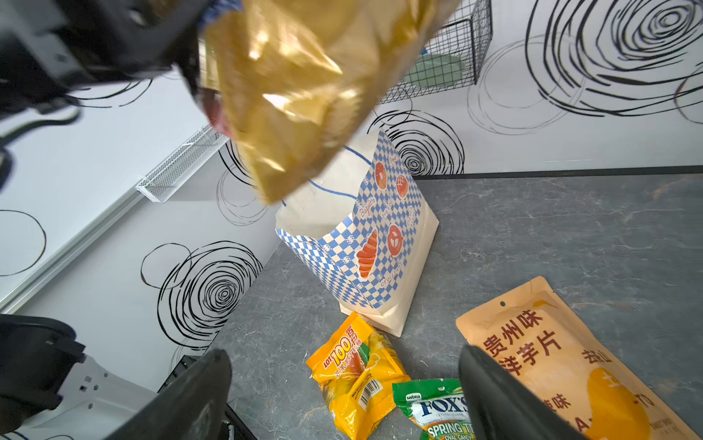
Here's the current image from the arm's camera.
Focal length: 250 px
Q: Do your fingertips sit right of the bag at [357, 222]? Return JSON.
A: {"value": false}
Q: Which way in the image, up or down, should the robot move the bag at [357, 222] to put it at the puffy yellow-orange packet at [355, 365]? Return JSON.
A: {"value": "down"}
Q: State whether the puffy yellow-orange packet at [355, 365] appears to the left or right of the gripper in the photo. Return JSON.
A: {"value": "right"}
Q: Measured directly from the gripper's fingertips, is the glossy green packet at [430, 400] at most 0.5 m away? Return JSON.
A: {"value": true}
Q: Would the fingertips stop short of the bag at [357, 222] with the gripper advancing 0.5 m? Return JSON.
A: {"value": false}
